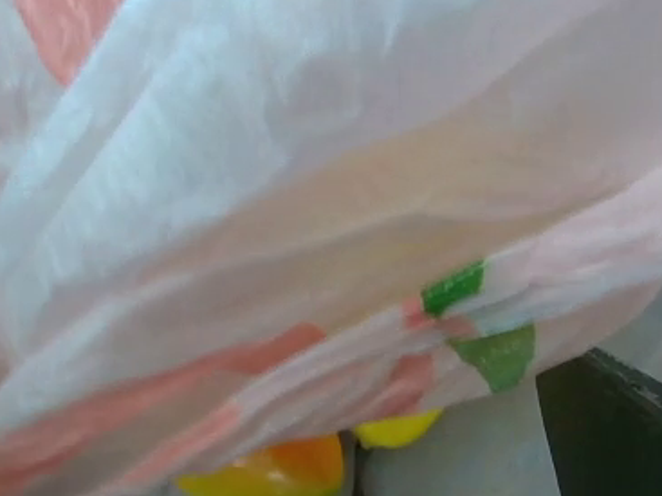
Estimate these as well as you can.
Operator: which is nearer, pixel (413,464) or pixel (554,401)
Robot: pixel (554,401)
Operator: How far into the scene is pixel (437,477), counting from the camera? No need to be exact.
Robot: 8 inches
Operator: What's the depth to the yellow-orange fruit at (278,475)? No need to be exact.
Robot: 8 inches
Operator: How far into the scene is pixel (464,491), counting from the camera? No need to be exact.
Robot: 8 inches
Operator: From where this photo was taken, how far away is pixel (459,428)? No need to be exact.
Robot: 8 inches
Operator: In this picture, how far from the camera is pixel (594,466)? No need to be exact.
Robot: 5 inches
